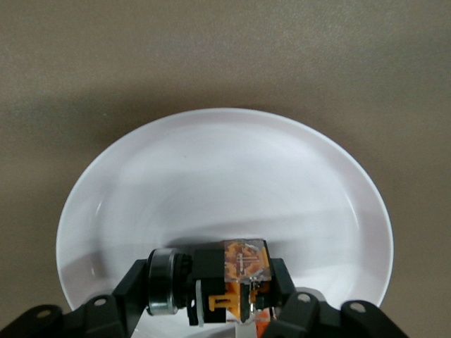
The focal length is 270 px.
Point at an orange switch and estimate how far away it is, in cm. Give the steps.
Position in the image: (235, 278)
Endpoints: (233, 314), (254, 239)
Size in pixels = √((254 - 233)² + (314 - 239)²) = 78 px
Actual size ≈ 4.1 cm
Distance = focal length × actual size / size in pixels = 270 × 4.1 / 78 = 14.2 cm
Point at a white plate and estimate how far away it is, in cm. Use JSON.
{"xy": [225, 169], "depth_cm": 14.8}
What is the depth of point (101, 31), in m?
0.131
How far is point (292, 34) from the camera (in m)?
0.131
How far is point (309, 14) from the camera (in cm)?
12.8
